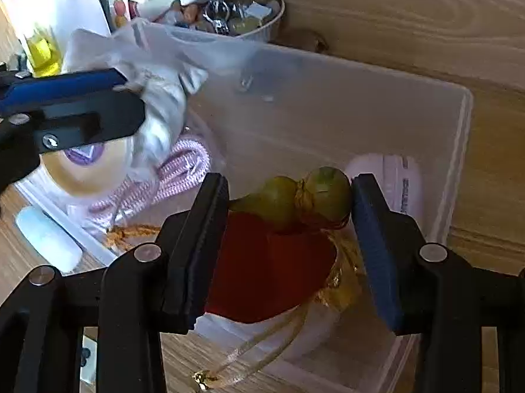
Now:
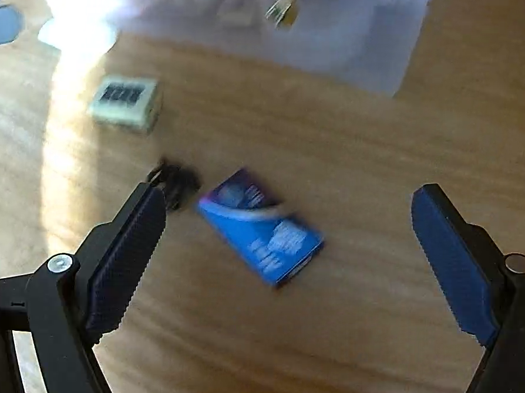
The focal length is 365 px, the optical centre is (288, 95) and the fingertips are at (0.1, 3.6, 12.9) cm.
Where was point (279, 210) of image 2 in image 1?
out of view
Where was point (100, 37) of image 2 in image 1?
[67, 251]
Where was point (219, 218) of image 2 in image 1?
out of view
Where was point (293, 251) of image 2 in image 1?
out of view
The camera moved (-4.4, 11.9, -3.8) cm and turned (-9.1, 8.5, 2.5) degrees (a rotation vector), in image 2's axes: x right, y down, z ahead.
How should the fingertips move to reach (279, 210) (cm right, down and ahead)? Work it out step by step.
Same point in image 1: out of view, so can't triangulate
Depth ≈ 14.1 cm
Right of the camera ≈ -0.4 cm
Down from the camera ≈ 4.6 cm
From the fingertips = (right, down, depth) − fingertips = (-0.4, 4.6, 14.1) − (0.1, 3.6, 12.9) = (-0.5, 1.0, 1.2) cm
Between the fingers? maybe
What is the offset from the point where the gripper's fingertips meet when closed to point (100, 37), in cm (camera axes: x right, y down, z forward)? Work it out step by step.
Same point in image 1: (67, 251)
Lens distortion: too large to triangulate
Depth ≈ 21.6 cm
Right of the camera ≈ -12.4 cm
Down from the camera ≈ -3.9 cm
From the fingertips = (right, down, depth) − fingertips = (-12.4, -3.9, 21.6) − (0.1, 3.6, 12.9) = (-12.5, -7.5, 8.7) cm
Between the fingers? no
